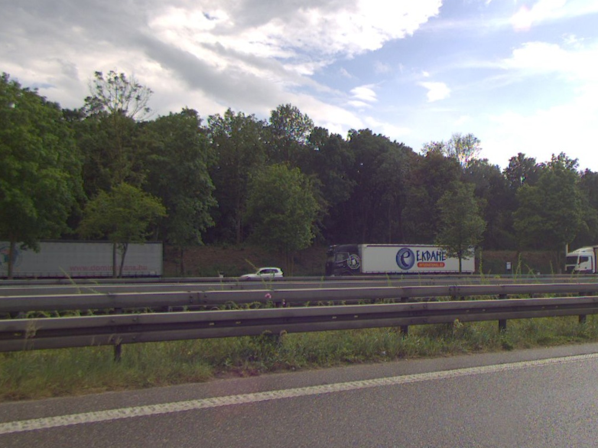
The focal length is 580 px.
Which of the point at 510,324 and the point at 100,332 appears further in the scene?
the point at 510,324

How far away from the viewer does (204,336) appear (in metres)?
7.72

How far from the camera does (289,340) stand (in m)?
7.72

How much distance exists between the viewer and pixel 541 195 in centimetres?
4934

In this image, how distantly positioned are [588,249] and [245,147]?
43499 mm

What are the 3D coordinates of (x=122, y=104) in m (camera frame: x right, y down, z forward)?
(-10.87, -7.09, 37.82)

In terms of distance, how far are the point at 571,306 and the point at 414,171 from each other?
64.5m

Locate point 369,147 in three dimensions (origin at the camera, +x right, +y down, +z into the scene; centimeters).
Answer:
(941, -978, 7751)

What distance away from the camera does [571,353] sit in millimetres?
7720

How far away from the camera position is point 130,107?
38089 millimetres

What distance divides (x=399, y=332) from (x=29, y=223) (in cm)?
3220

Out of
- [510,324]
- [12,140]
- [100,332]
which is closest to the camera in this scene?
[100,332]

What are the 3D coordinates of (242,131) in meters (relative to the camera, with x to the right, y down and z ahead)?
(-7.15, -11.45, 77.24)

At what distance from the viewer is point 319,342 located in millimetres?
7661

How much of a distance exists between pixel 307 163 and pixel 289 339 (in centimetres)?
6865

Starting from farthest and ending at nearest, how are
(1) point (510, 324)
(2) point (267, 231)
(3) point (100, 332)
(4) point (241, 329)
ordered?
(2) point (267, 231)
(1) point (510, 324)
(4) point (241, 329)
(3) point (100, 332)

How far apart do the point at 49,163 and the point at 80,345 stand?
96.1 ft

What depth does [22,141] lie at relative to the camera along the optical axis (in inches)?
1307

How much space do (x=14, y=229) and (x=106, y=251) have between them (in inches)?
623

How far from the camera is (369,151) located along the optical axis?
256 ft

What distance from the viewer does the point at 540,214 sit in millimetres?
49491

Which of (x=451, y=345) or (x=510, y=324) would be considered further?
(x=510, y=324)
